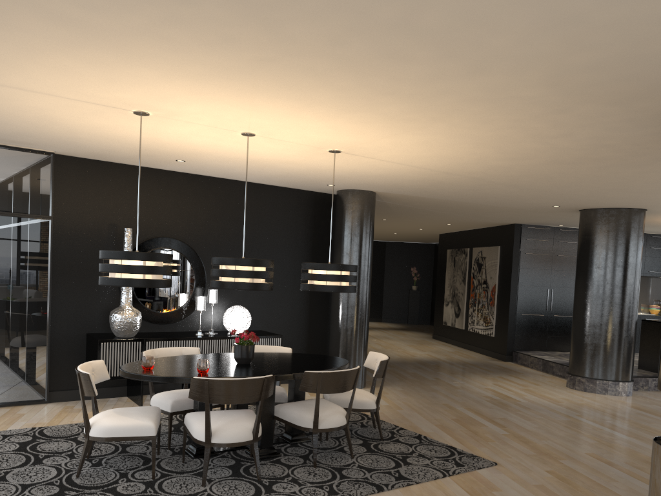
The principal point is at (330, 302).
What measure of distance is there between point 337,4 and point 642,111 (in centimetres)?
236

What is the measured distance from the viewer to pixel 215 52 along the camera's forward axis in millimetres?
3043

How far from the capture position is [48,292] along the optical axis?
6.24 metres

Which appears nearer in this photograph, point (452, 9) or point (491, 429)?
point (452, 9)

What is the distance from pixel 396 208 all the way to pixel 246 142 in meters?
4.86

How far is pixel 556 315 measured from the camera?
11.5m

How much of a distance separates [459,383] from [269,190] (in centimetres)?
404

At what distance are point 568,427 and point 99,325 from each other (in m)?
5.45

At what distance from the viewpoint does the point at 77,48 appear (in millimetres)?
3077

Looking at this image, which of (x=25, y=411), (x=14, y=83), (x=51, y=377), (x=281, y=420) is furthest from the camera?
(x=51, y=377)

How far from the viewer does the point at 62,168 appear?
6.24m

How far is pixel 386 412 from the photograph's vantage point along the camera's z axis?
6.65m

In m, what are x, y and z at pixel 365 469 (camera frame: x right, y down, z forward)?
(0.29, 1.35, 4.62)

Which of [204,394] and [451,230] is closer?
[204,394]

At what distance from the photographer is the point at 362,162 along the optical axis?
19.2 ft

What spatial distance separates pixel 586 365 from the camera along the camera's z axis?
8.53 m

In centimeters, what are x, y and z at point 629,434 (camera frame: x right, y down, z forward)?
(324, 143, 618)

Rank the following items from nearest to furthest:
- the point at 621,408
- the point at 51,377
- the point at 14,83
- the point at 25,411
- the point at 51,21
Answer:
the point at 51,21 → the point at 14,83 → the point at 25,411 → the point at 51,377 → the point at 621,408

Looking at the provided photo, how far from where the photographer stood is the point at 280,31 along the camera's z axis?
8.96ft

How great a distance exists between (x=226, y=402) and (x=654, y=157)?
419 centimetres

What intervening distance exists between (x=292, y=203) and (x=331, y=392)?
155 inches

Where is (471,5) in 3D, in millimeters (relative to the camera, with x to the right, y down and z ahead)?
(589, -1240, 2378)

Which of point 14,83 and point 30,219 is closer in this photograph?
point 14,83
